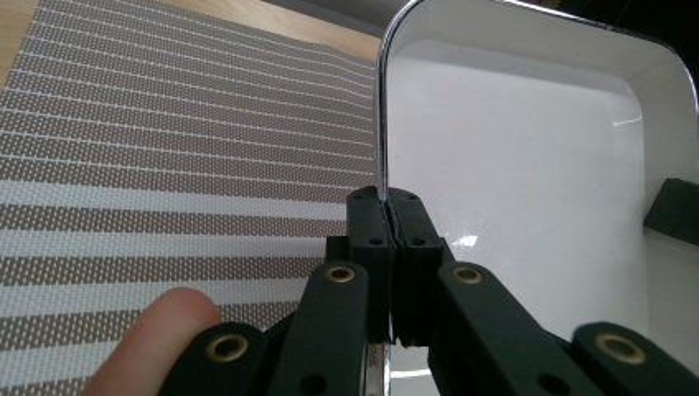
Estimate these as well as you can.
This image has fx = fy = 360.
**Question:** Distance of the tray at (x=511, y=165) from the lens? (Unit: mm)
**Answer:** Roughly 163 mm from the viewpoint.

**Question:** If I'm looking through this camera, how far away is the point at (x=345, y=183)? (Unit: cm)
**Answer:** That's 23.0 cm.

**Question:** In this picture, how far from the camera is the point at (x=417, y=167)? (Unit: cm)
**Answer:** Somewhere near 14.5 cm.

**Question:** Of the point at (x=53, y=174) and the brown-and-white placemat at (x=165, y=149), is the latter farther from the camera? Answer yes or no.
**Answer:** yes

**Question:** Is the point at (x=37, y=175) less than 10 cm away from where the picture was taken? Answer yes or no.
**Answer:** no

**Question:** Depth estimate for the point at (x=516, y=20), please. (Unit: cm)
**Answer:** It's roughly 15.7 cm from the lens.

